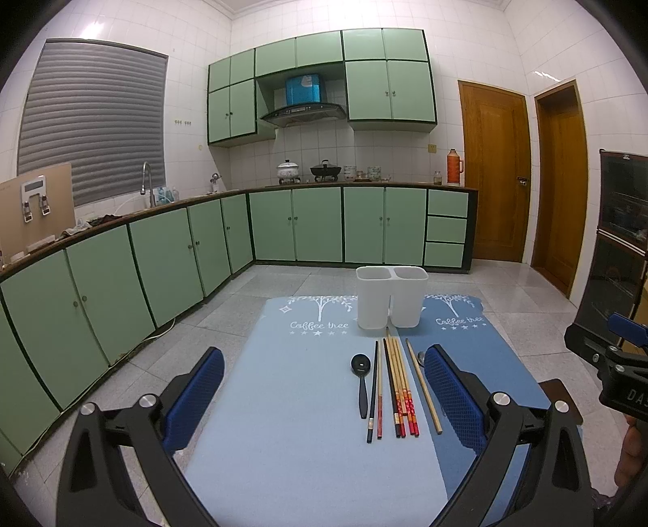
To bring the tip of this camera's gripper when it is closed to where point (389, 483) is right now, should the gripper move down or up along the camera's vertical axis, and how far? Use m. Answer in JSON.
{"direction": "down", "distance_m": 0.218}

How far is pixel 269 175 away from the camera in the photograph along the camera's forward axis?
268.7 centimetres

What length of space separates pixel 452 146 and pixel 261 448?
9.234 ft

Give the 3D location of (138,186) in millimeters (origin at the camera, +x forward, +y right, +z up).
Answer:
(1533, -1532, 740)

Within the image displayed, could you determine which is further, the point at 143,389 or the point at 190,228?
the point at 190,228

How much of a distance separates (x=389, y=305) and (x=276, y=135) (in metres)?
2.665

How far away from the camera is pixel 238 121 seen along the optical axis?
210.4 centimetres

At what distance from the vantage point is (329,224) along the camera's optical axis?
2215mm

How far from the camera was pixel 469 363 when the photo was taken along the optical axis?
0.401 m

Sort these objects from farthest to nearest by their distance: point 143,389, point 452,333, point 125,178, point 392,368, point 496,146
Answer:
point 496,146 > point 125,178 > point 143,389 > point 452,333 > point 392,368

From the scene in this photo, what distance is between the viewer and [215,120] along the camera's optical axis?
2.140 m

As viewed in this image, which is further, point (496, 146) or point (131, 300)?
point (496, 146)

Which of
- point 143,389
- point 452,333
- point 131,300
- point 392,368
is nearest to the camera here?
point 392,368

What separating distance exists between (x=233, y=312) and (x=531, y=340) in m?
1.989

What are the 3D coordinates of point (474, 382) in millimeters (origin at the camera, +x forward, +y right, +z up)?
(76, 58, -41)

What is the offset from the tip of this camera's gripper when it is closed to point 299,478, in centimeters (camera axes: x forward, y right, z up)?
(10.1, -2.9, -21.7)

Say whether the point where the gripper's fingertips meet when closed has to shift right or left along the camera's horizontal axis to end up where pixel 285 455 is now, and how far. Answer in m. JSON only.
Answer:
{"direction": "left", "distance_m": 0.051}

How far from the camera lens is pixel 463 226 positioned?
189.7 cm

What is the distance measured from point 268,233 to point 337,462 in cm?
231.1

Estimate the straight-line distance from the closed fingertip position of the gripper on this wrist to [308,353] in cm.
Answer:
36.2

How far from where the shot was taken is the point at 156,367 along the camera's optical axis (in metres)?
1.074

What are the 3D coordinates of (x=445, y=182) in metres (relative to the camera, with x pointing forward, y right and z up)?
(2.173, 1.234, 0.947)

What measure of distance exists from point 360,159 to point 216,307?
199.3cm

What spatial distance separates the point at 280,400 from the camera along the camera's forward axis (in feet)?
1.180

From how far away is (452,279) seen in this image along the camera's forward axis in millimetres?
1986

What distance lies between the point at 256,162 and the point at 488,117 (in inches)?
108.23

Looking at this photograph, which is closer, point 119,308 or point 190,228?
point 119,308
